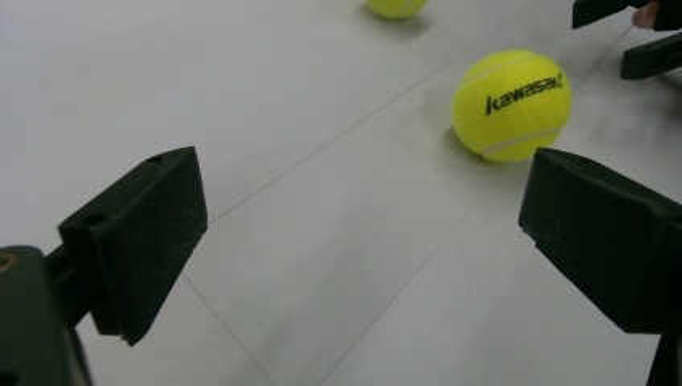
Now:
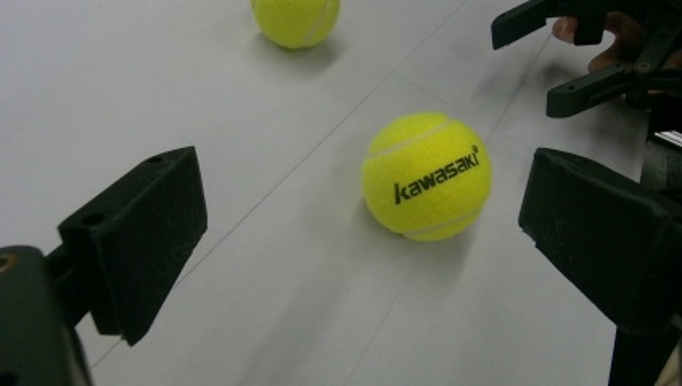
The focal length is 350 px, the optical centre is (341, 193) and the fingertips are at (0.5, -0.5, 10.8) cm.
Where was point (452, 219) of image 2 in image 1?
[535, 131]
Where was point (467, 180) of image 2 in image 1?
[551, 97]
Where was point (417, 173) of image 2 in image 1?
[509, 87]
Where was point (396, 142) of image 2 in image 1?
[491, 66]
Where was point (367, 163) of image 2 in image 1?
[461, 88]
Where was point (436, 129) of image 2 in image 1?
[527, 56]
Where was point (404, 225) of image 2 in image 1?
[491, 137]
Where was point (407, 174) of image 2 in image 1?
[500, 88]
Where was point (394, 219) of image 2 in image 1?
[482, 131]
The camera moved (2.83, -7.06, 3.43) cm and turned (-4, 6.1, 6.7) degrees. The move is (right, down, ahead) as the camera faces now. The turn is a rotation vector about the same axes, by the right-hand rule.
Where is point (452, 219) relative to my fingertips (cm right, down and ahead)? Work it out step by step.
In image 1: (535, 131)
Lens distortion: small
Without the rotation = (535, 131) rotated by (4, -6.1, -6.7) degrees = (482, 90)
Parallax in y = 90 - 219 = -129 px
Pixels from centre = 90 - 193 = -103 px
Depth = (focal length * move down - pixels from centre * move ahead) / parallax = (350 * (-7.06) - (-103) * 3.43) / (-129) = (-2471 - (-353.29)) / (-129) = -2117.71 / (-129) = 16.4 cm
Right of the camera = (x - centre x) * depth / focal length = (452 - 341) * 16.4 / 350 = 5.2 cm
Down from the camera = (y - centre y) * depth / focal length = (219 - 193) * 16.4 / 350 = 1.2 cm
Offset = (right, down, depth) - fingertips = (5.2, 1.2, 16.4) - (0.5, -0.5, 10.8) = (4.7, 1.7, 5.6) cm
Between the fingers? no
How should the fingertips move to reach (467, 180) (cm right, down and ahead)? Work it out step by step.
In image 1: (551, 97)
Lens distortion: small
Without the rotation = (551, 97) rotated by (4, -6.1, -6.7) degrees = (494, 55)
Parallax in y = 55 - 180 = -125 px
Pixels from centre = 55 - 193 = -138 px
Depth = (focal length * move down - pixels from centre * move ahead) / parallax = (350 * (-7.06) - (-138) * 3.43) / (-125) = (-2471 - (-473.34)) / (-125) = -1997.66 / (-125) = 16.0 cm
Right of the camera = (x - centre x) * depth / focal length = (467 - 341) * 16.0 / 350 = 5.8 cm
Down from the camera = (y - centre y) * depth / focal length = (180 - 193) * 16.0 / 350 = -0.6 cm
Offset = (right, down, depth) - fingertips = (5.8, -0.6, 16.0) - (0.5, -0.5, 10.8) = (5.3, -0.1, 5.2) cm
Between the fingers? no
